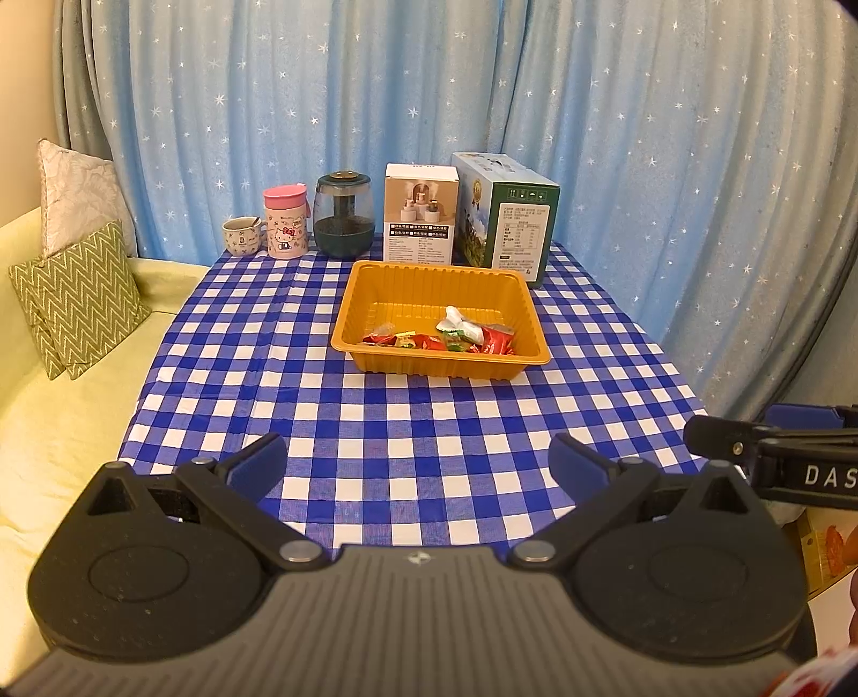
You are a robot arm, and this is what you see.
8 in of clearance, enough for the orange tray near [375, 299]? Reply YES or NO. NO
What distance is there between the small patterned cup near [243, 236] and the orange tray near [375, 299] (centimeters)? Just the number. 33.7
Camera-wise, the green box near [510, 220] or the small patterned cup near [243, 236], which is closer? green box
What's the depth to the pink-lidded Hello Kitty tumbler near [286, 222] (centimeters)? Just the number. 73.5
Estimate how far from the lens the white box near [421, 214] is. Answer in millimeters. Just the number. 705
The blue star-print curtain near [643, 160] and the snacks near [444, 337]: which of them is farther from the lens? blue star-print curtain
